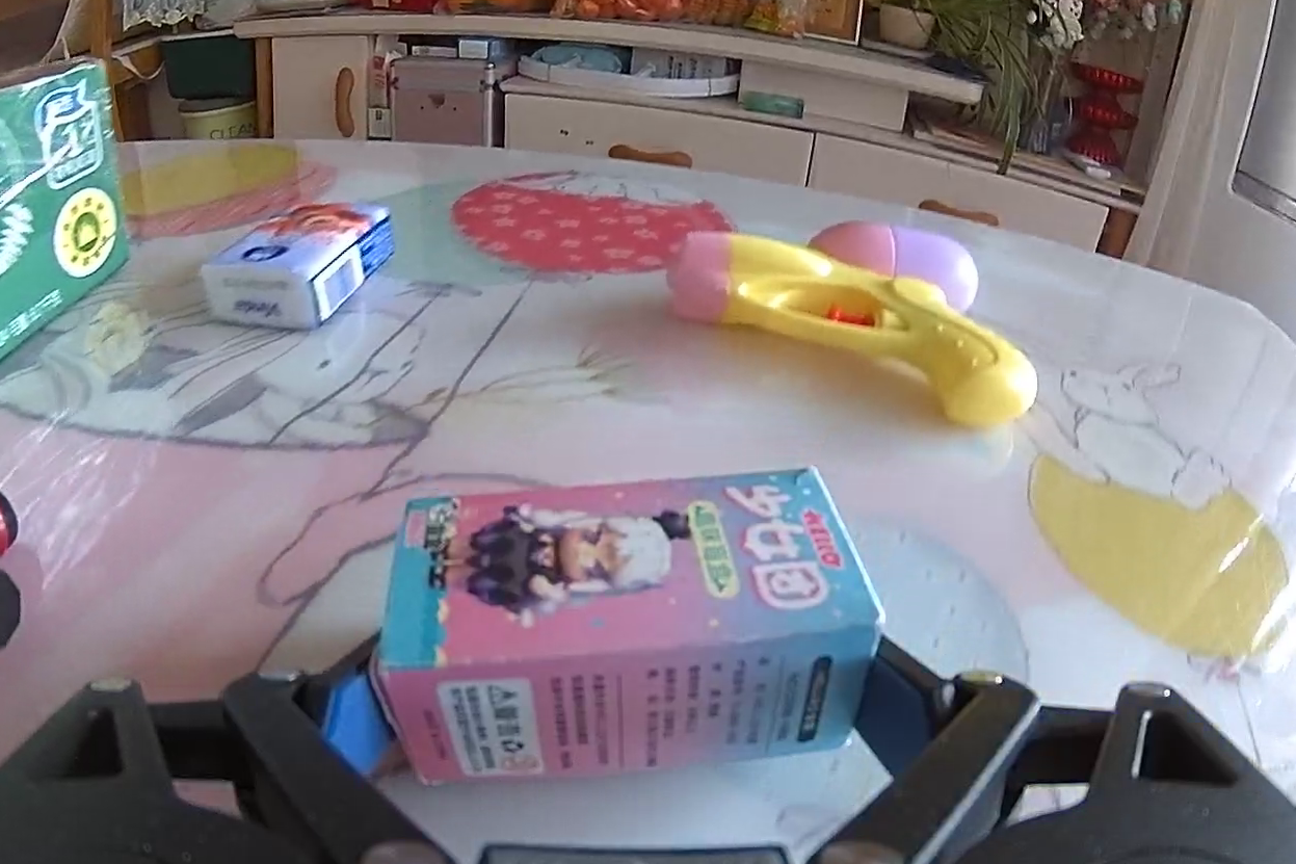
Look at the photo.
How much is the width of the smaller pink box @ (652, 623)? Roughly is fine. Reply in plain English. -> Edge to edge, the smaller pink box @ (652, 623) spans 4 cm.
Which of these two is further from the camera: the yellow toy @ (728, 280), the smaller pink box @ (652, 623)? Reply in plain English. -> Comparing the yellow toy @ (728, 280) with the smaller pink box @ (652, 623), the object at greater depth is the yellow toy.
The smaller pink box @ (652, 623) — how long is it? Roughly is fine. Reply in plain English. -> Physically, the smaller pink box @ (652, 623) is about 7 cm in length.
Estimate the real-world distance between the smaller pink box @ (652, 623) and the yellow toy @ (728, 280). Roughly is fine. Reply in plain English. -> The straight-line distance between the smaller pink box @ (652, 623) and the yellow toy @ (728, 280) is 17 cm.
